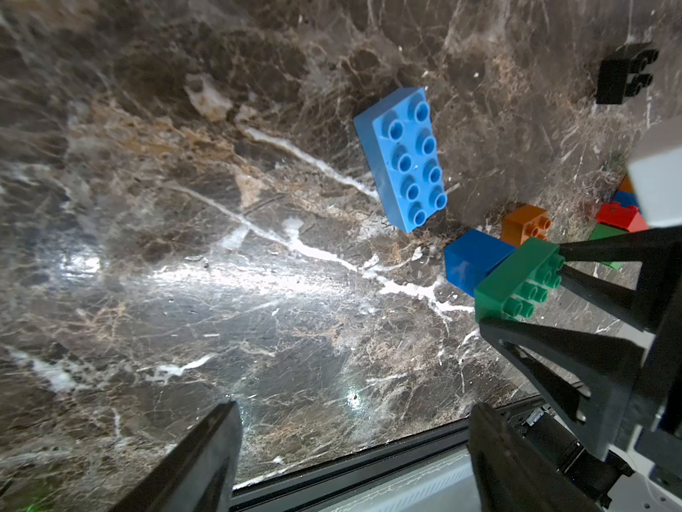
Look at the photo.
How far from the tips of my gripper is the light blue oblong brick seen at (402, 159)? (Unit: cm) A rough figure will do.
11 centimeters

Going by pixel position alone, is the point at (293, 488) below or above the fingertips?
below

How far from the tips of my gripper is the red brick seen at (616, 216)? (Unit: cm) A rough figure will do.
38 centimeters

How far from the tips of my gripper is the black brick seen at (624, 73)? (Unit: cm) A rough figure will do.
30 centimeters

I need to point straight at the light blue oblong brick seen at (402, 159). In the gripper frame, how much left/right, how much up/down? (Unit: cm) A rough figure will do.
right 3 centimeters, then up 6 centimeters

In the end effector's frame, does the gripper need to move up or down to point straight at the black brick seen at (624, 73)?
up

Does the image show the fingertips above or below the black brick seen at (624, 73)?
below

